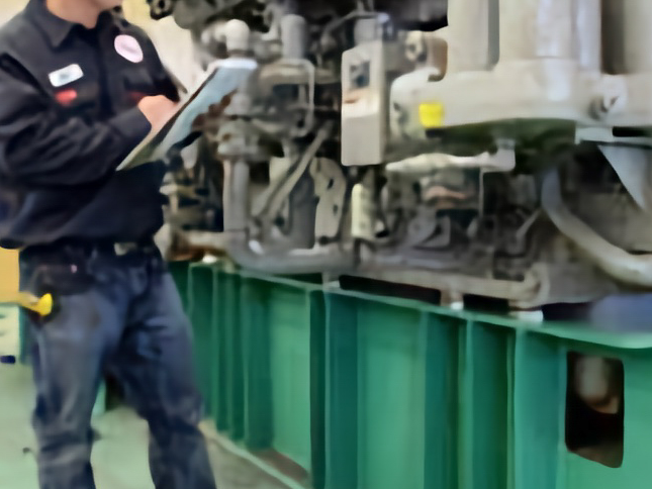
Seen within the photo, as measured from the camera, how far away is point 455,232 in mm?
1775

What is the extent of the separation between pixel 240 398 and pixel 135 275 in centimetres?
114

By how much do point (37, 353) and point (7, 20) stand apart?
1.46 feet

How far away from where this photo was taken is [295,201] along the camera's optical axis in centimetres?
198

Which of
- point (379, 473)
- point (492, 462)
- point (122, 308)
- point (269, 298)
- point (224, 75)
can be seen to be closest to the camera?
point (224, 75)

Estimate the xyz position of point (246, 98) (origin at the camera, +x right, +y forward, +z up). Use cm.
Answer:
(-15, 170, 28)

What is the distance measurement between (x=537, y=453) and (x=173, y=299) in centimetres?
65

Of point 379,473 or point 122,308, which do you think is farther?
point 379,473

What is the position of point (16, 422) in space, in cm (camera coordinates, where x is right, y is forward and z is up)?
(-70, 202, -40)

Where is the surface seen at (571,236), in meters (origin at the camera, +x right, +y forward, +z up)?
(0.41, 1.47, 0.01)

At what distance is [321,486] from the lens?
2.00 meters

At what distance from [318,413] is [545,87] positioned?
3.48 feet

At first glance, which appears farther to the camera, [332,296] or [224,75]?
[332,296]

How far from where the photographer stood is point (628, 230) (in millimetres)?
1456

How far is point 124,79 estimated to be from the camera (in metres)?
1.13

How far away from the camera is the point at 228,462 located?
218 cm

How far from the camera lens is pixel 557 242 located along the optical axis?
60.3 inches

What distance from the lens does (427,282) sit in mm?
1705

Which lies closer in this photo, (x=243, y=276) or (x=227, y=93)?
(x=227, y=93)

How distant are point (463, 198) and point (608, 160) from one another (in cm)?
34

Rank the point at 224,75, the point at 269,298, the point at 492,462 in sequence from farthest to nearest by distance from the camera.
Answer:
the point at 269,298
the point at 492,462
the point at 224,75

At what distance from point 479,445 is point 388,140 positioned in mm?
572

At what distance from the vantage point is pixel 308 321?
2022 millimetres
